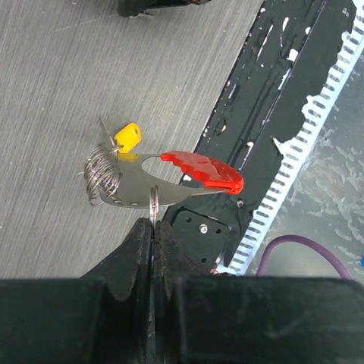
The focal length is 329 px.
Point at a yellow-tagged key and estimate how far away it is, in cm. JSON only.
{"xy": [127, 137], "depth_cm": 33.9}
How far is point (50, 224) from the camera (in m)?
0.372
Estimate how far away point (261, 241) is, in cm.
40.9
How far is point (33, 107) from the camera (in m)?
0.339
